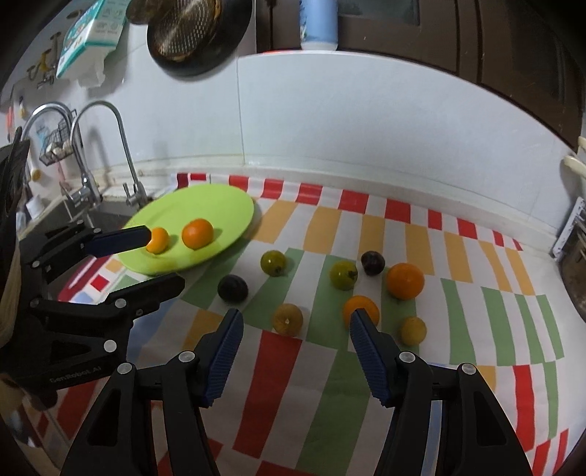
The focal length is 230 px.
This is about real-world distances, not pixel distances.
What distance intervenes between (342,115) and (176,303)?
332 millimetres

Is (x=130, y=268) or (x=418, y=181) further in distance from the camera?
(x=418, y=181)

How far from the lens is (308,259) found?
0.258 m

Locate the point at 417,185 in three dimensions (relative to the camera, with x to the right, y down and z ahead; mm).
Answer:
(197, -108, 318)

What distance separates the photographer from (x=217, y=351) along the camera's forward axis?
3.14 inches

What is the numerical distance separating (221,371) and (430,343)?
0.612 ft

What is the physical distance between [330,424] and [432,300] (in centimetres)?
16.6

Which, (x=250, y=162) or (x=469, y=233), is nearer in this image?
(x=469, y=233)

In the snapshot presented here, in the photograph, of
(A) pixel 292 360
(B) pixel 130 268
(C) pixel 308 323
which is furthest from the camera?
(B) pixel 130 268

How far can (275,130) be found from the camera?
1.086 feet

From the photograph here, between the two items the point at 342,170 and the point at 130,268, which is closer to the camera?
the point at 130,268

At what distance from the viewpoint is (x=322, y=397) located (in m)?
0.145

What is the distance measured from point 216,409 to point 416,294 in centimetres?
20.5

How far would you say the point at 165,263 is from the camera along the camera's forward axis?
23.7cm

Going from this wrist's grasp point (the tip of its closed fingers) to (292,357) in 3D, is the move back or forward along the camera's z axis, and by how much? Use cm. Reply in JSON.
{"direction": "forward", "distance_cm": 4.2}

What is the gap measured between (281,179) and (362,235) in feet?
0.560

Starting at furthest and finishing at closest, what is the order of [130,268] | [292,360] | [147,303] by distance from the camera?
1. [130,268]
2. [292,360]
3. [147,303]

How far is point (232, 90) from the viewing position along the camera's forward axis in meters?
0.293

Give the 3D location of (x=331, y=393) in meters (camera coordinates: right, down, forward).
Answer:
(0.027, 0.108, 0.147)

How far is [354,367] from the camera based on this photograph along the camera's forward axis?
0.164 m

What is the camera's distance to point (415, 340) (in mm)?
164

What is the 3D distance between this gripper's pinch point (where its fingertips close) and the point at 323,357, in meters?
0.069

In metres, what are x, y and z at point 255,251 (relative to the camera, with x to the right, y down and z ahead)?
(-0.049, -0.001, 0.269)

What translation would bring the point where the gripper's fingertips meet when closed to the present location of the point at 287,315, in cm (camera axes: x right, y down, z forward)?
(-0.8, 1.4, 4.8)

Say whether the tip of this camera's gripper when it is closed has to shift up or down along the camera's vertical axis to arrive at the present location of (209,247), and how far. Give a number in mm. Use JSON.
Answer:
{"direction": "up", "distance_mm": 42}

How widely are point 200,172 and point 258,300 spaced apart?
0.315 metres

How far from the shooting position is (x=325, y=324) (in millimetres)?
195
